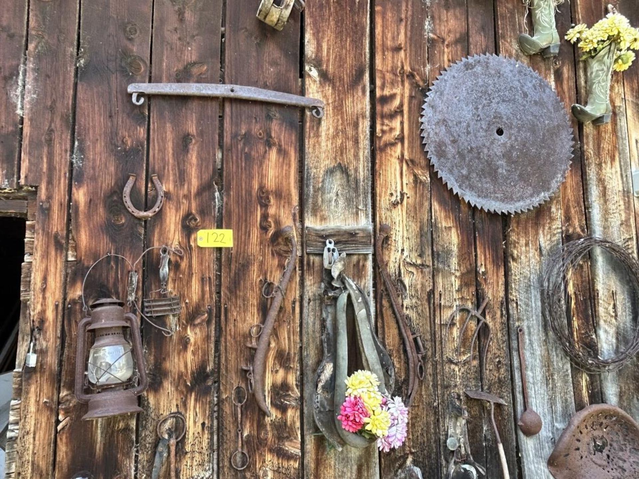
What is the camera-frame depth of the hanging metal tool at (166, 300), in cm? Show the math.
Edge pixels: (162, 246), (162, 316)
Actual span parallel to the image plane ≈ 21.1 cm
Span in pixels = 316 - 246 = 70 px
Focal length ≈ 460 px
Distance from the camera = focal length * actual span / span in pixels = 460 * 21.1 / 70 = 138.7 cm
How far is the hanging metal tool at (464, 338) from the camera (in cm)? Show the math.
Edge pixels: (488, 298), (481, 377)
Actual span parallel to the image plane ≈ 27.6 cm
Span in pixels = sqrt((488 - 481)^2 + (377 - 298)^2) = 79 px
Distance from the camera = focal length * actual span / span in pixels = 460 * 27.6 / 79 = 160.7 cm
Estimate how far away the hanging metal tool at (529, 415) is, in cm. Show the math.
Edge pixels: (517, 328), (538, 433)
Actual span parallel to the image plane ≈ 36.9 cm
Span in pixels = sqrt((538 - 517)^2 + (433 - 328)^2) = 107 px
Distance from the camera = focal length * actual span / span in pixels = 460 * 36.9 / 107 = 158.6 cm
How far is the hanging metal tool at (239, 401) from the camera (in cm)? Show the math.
Edge pixels: (239, 385), (239, 471)
Actual span parallel to the image plane ≈ 26.1 cm
Span in pixels = 471 - 385 = 86 px
Distance from the camera = focal length * actual span / span in pixels = 460 * 26.1 / 86 = 139.6 cm
